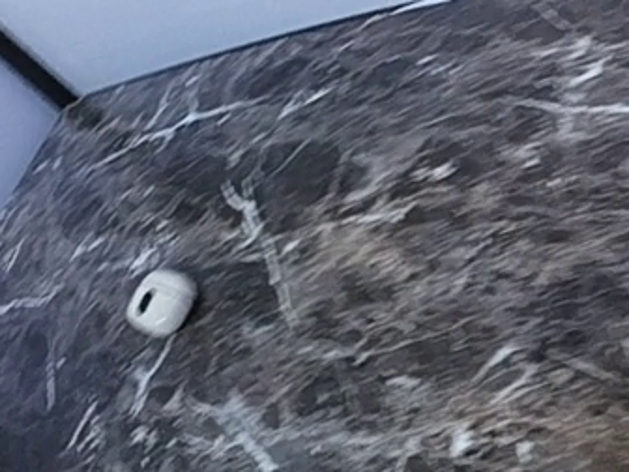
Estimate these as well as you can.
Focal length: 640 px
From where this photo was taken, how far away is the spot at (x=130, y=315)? Estimated at 445 millimetres.
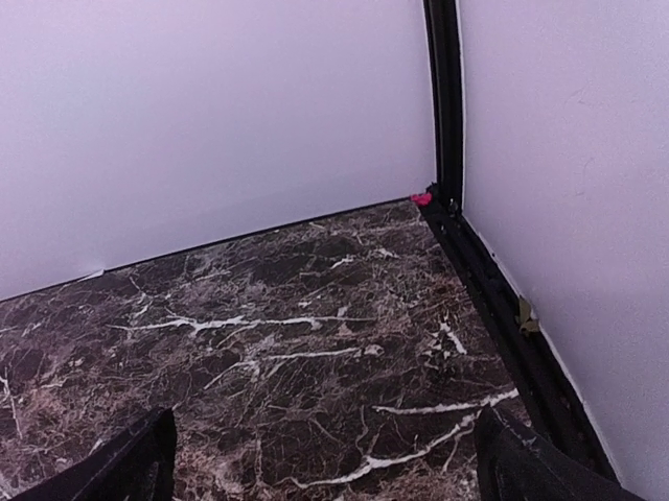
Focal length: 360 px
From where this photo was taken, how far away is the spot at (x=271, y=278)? Estimated at 406 millimetres.
